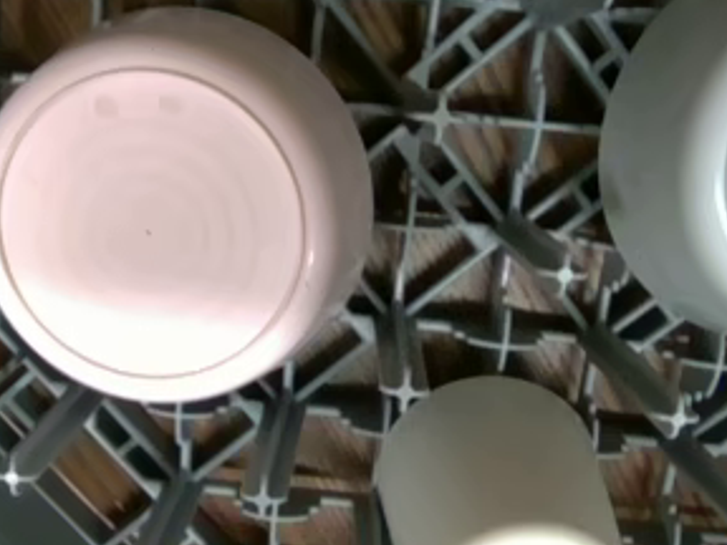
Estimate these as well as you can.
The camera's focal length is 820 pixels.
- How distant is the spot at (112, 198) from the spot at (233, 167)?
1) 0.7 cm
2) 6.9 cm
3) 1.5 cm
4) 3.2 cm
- 4
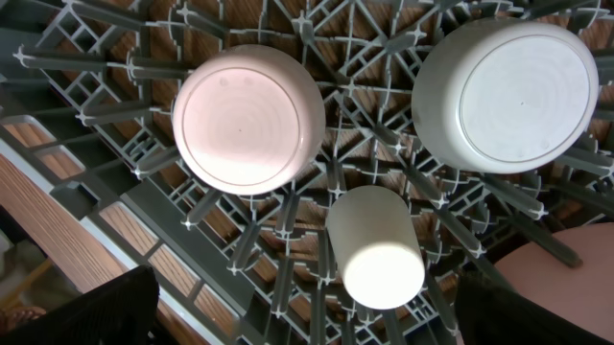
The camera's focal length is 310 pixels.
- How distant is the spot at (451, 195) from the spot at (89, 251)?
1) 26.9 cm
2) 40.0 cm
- 2
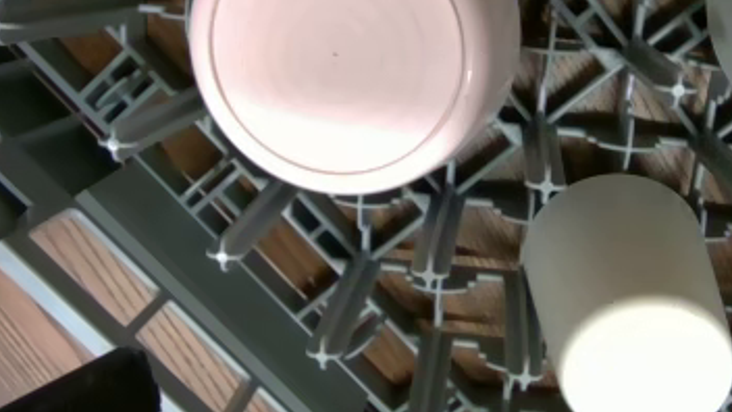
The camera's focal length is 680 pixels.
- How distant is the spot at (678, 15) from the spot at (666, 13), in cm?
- 0.5 cm.
